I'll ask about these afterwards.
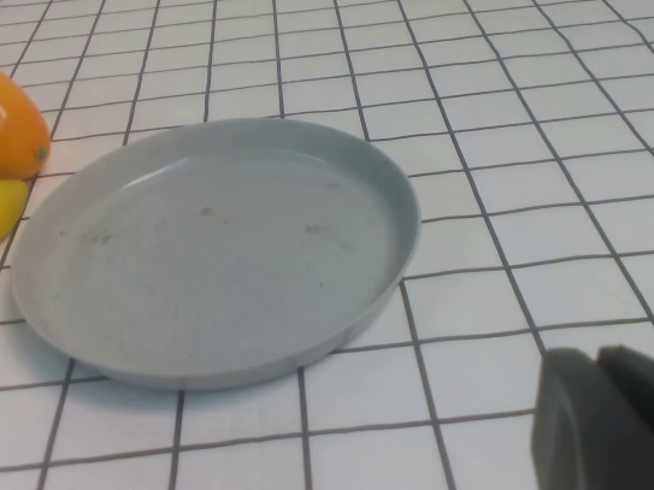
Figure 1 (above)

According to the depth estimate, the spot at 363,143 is 39 centimetres from the camera.
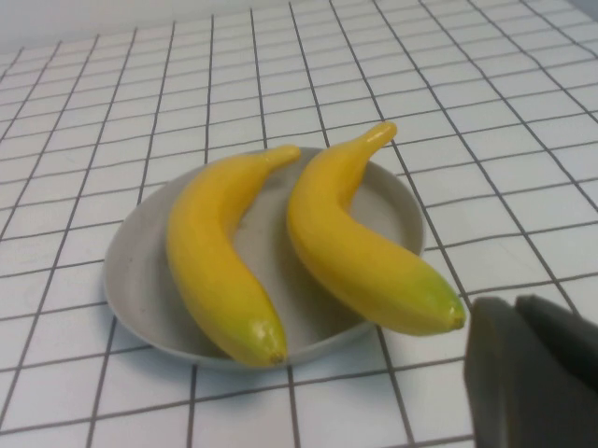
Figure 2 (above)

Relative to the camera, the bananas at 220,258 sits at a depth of 28 centimetres.
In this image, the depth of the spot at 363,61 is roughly 54 centimetres.
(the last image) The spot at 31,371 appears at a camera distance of 31 centimetres.
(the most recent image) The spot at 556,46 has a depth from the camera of 51 centimetres.
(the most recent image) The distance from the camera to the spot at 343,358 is 29 centimetres.
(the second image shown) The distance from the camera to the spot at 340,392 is 27 centimetres.
